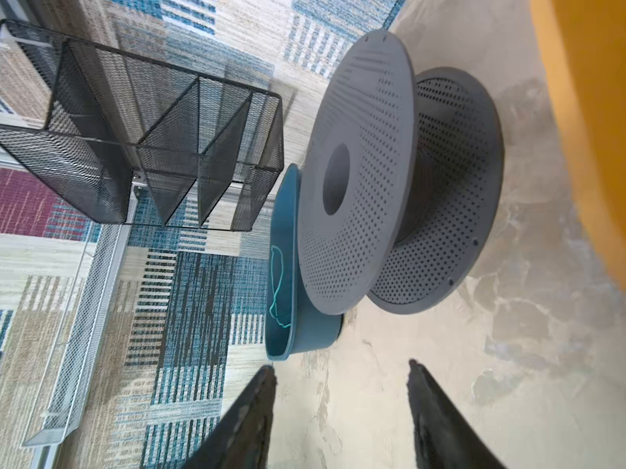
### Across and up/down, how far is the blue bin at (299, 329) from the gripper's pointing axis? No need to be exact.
Left by 4 centimetres; down by 13 centimetres

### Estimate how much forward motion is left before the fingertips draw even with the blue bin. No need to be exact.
15 centimetres

